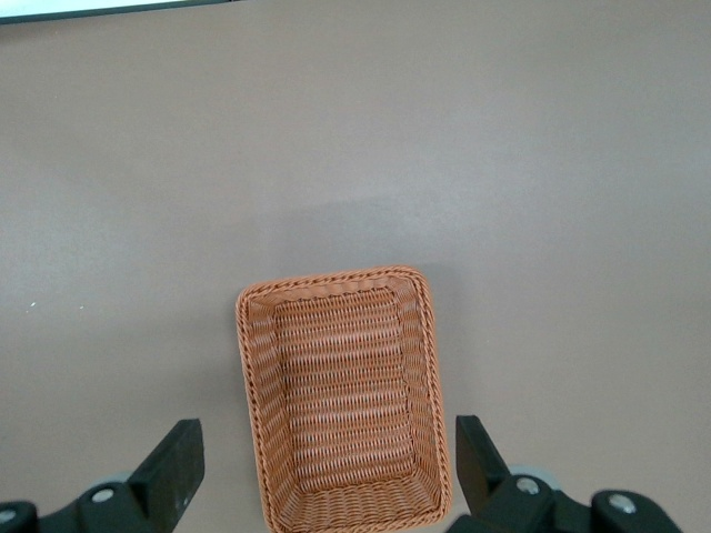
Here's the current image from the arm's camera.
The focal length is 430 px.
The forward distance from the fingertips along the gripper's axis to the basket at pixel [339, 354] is four hundred twenty-four millimetres.
